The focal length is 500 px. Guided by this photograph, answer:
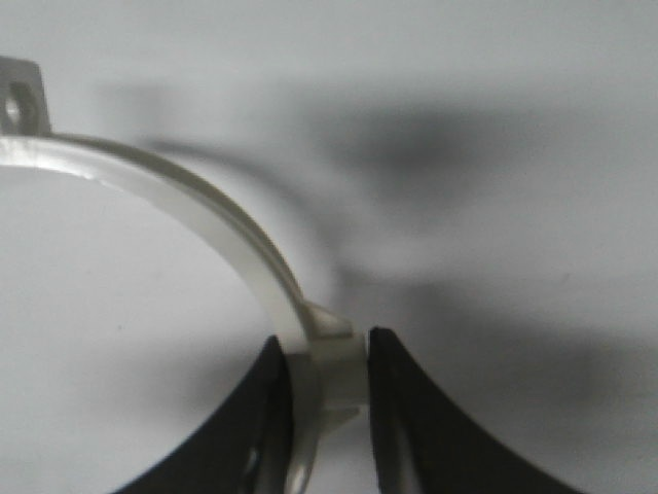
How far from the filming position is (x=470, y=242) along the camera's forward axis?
159mm

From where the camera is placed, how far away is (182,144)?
15.2cm

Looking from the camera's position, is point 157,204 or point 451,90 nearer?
point 157,204

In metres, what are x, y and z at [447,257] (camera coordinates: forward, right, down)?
(0.159, 0.038, 0.007)

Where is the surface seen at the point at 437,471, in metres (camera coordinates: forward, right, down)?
(0.064, 0.014, 0.030)

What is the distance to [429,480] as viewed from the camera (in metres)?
0.062

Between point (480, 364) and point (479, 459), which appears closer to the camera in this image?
point (479, 459)

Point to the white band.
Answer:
[194,211]

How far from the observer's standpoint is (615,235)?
160 millimetres

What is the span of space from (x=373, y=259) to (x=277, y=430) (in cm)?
8.9

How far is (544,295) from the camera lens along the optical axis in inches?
6.38

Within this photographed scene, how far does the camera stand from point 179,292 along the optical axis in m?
0.158

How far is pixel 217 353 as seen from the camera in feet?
0.528

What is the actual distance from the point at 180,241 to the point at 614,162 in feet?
0.445

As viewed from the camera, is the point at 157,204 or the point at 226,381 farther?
the point at 226,381

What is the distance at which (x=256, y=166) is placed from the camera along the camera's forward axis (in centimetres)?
15.4

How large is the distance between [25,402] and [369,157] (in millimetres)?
133
